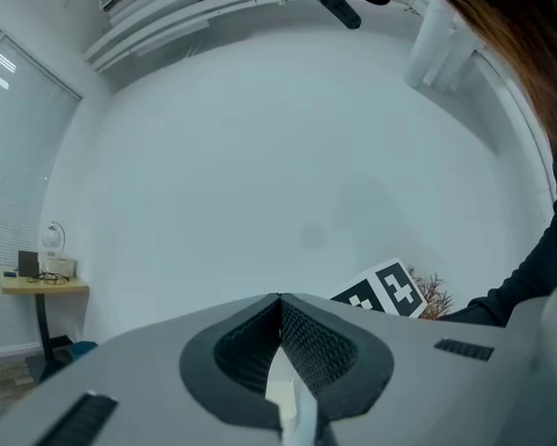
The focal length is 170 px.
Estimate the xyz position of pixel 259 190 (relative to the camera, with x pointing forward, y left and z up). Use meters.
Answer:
(0.735, 0.079, 0.139)

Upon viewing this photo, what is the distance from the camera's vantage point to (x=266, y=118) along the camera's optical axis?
0.796 m

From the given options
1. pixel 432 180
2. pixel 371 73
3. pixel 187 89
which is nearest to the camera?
pixel 432 180

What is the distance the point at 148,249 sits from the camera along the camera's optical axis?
2.564 ft

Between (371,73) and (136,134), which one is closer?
(371,73)

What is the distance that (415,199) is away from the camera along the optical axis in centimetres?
62.3

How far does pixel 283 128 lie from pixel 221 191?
42.4cm

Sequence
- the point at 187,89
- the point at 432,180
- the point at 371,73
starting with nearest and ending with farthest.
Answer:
the point at 432,180
the point at 371,73
the point at 187,89

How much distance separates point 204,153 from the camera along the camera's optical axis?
2.686ft

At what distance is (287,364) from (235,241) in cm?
48.0

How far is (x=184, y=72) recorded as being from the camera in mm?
1018

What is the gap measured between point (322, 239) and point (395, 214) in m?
0.316

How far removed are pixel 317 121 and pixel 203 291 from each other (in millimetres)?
943

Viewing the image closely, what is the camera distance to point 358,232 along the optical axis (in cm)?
64.3

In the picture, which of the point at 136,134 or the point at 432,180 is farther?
the point at 136,134

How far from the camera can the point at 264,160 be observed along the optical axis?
756 mm

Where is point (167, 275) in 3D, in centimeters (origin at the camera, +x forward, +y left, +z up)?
(74.2, 52.8, -25.6)

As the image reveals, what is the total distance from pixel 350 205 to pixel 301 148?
330mm

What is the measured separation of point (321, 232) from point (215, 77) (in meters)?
1.226

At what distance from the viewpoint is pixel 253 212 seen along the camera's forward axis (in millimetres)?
723

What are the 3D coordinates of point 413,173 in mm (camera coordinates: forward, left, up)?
(640, -599, 211)

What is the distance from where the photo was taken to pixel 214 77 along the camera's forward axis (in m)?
0.935

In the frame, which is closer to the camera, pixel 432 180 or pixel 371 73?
pixel 432 180
